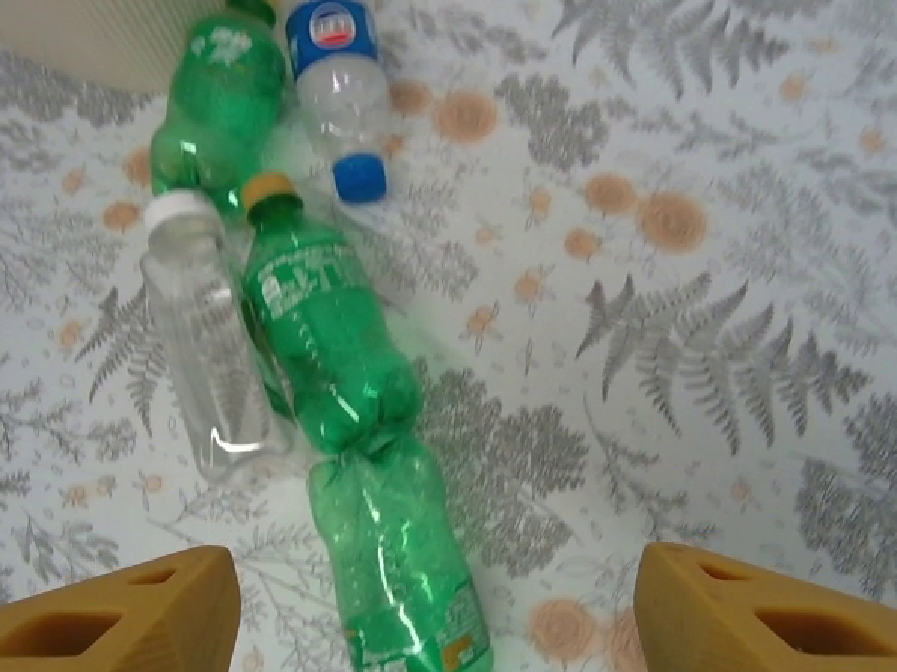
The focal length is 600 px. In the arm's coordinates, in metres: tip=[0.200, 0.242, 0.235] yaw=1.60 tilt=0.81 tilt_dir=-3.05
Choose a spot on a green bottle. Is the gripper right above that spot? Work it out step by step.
Green bottle: pixel (418, 636)
Where the gripper would land: (462, 577)
Offset right in the picture ≈ -0.018 m
Offset up in the picture ≈ -0.022 m
Picture right, in the arm's axes = (cos(yaw), sin(yaw)) = (cos(1.60), sin(1.60)) = (-0.029, 1.000)
Picture up, in the arm's axes = (-sin(yaw), cos(yaw)) = (-1.000, -0.029)
Move = offset right · picture right + offset up · picture up = -0.018 · (-0.029, 1.000) + (-0.022) · (-1.000, -0.029) = (0.023, -0.017) m
New position = tip + move = (0.200, 0.242) + (0.023, -0.017) = (0.223, 0.225) m
Distance to move = √(0.023² + (-0.017)²) = 0.029 m
Lined up (within 0.02 m)? 0.029 ≥ 0.02, so no
